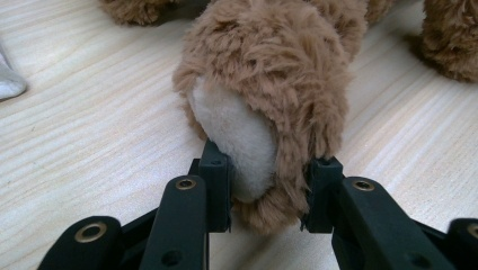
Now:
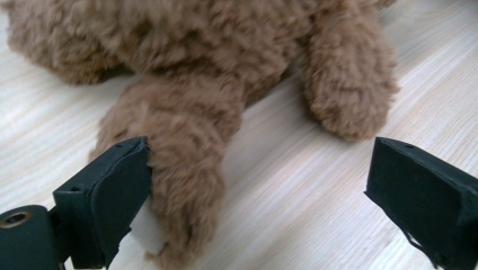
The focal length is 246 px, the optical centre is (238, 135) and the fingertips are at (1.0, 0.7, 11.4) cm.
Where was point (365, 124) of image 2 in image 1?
out of view
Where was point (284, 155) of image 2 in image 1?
[395, 101]
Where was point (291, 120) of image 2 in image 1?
[398, 63]
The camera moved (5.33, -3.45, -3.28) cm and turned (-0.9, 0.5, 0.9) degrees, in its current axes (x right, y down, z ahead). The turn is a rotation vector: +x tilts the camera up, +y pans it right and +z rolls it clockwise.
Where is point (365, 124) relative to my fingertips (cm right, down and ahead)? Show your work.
Same point in image 1: out of view, so can't triangulate
Depth by eye ≈ 14.9 cm
Right of the camera = (x - centre x) * depth / focal length = (365 - 238) * 14.9 / 246 = 7.7 cm
Down from the camera = (y - centre y) * depth / focal length = (124 - 135) * 14.9 / 246 = -0.7 cm
From the fingertips = (right, down, depth) - fingertips = (7.7, -0.7, 14.9) - (1.0, 0.7, 11.4) = (6.7, -1.4, 3.5) cm
Between the fingers? no
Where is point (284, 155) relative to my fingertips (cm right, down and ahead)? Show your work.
Same point in image 1: (395, 101)
Lens distortion: small
Without the rotation = (395, 101) rotated by (0.9, -0.5, -0.9) degrees = (392, 95)
Disparity in x = 392 - 284 = 108 px
Pixels from centre = 392 - 238 = 154 px
Depth = (focal length * move right - pixels from centre * move ahead) / disparity = (246 * 5.33 - 154 * (-3.28)) / 108 = (1311.18 - (-505.12)) / 108 = 1816.3 / 108 = 16.8 cm
Right of the camera = (x - centre x) * depth / focal length = (284 - 238) * 16.8 / 246 = 3.1 cm
Down from the camera = (y - centre y) * depth / focal length = (155 - 135) * 16.8 / 246 = 1.4 cm
From the fingertips = (right, down, depth) - fingertips = (3.1, 1.4, 16.8) - (1.0, 0.7, 11.4) = (2.1, 0.7, 5.4) cm
Between the fingers? no
